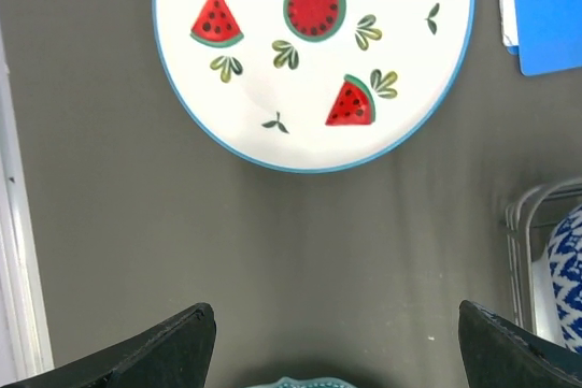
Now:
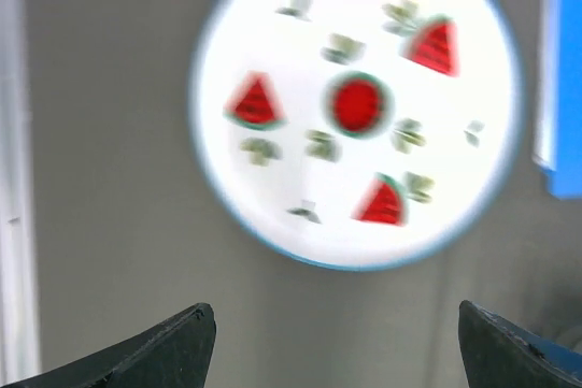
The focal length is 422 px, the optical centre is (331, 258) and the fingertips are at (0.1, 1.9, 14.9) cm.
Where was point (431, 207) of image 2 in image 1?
[397, 101]
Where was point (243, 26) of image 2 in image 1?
out of view
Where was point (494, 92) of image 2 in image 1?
out of view
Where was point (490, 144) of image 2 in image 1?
[450, 29]
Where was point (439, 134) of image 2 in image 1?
[398, 25]
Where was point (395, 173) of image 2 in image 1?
[359, 72]
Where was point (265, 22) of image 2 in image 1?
out of view
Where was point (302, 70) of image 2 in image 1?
out of view
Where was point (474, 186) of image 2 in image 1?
[438, 72]
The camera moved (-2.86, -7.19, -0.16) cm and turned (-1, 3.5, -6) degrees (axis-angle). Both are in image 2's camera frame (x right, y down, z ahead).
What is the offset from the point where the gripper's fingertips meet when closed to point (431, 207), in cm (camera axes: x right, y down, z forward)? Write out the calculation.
Match in image 1: (397, 101)
Lens distortion: small
With the camera's turn undone = (397, 101) rotated by (1, -3.5, 6) degrees = (388, 100)
Parallax in y = 100 - 207 = -107 px
Pixels from centre = 100 - 258 = -158 px
Depth = (focal length * move down - pixels from centre * move ahead) / parallax = (422 * (-7.19) - (-158) * (-0.16)) / (-107) = (-3034.18 - 25.28) / (-107) = -3059.46 / (-107) = 28.6 cm
Right of the camera = (x - centre x) * depth / focal length = (431 - 331) * 28.6 / 422 = 6.8 cm
Down from the camera = (y - centre y) * depth / focal length = (207 - 258) * 28.6 / 422 = -3.5 cm
From the fingertips = (right, down, depth) - fingertips = (6.8, -3.5, 28.6) - (0.1, 1.9, 14.9) = (6.7, -5.4, 13.7) cm
Is that point where the fingertips would close? no
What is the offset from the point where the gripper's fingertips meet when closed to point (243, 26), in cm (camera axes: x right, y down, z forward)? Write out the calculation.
Match in image 1: out of view, so can't triangulate
Depth by eye ~ 26.3 cm
Right of the camera ~ -5.5 cm
Down from the camera ~ -14.7 cm
From the fingertips = (right, down, depth) - fingertips = (-5.5, -14.7, 26.3) - (0.1, 1.9, 14.9) = (-5.6, -16.6, 11.4) cm
Is that point where the fingertips would close? no
